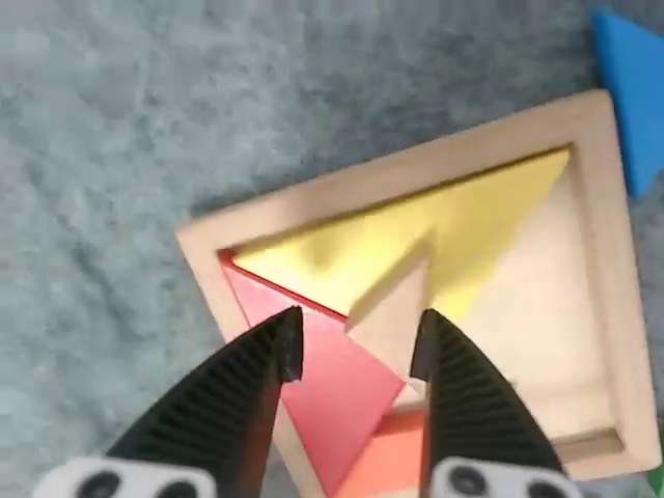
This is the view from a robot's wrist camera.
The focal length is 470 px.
* **viewer distance to the tray seen at 394,171:** 12.7 centimeters
* **range to the red triangle seen at 327,363:** 15.3 centimeters
* **point 213,129 distance from lens:** 13.9 centimeters
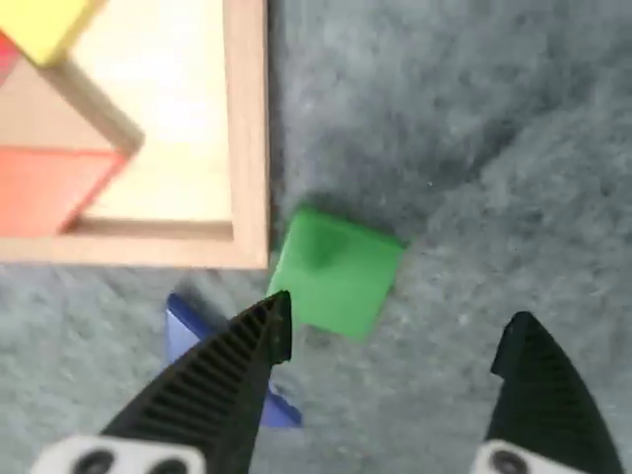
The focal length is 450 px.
* **viewer distance to the green square seen at 336,267:** 14.0 centimeters
* **range to point 606,122:** 12.6 centimeters
* **point 158,438 distance from lens:** 7.7 centimeters
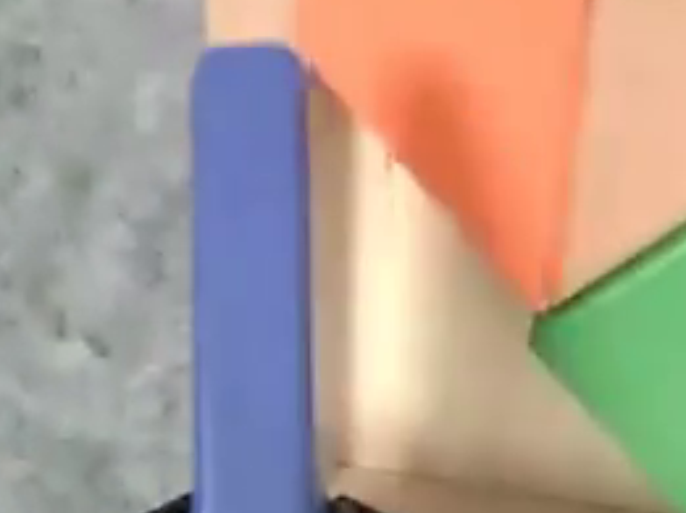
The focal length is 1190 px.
* **viewer distance to point 256,364:** 10.4 centimeters
* **range to point 371,56:** 11.6 centimeters
* **point 145,377 distance from lens:** 15.2 centimeters
